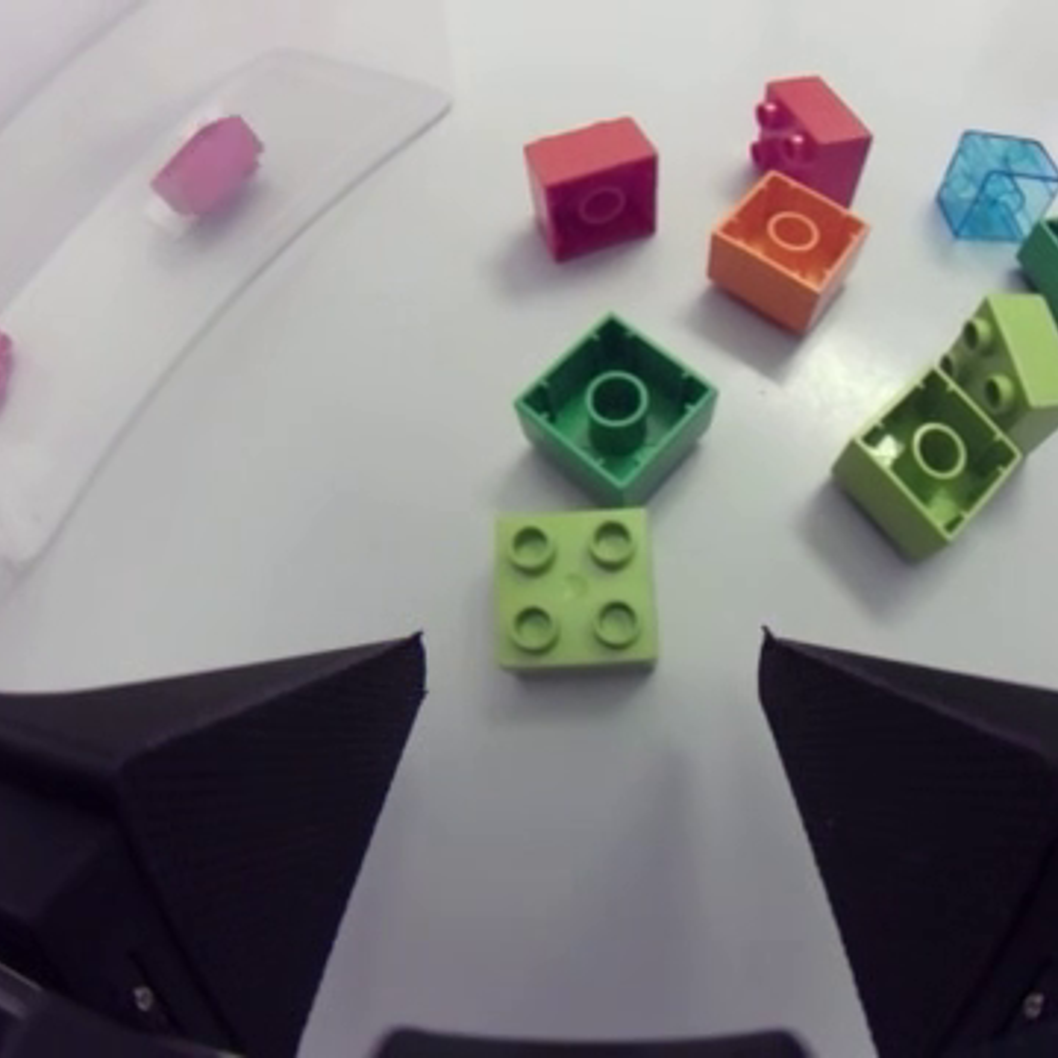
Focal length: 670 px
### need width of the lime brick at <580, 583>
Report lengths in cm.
Around 3.2 centimeters, I'd say.

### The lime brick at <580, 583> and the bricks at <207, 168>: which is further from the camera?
Looks like the bricks.

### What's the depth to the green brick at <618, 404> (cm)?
It's 15.2 centimeters away.

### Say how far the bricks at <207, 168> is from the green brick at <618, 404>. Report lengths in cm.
roughly 17.9 centimeters

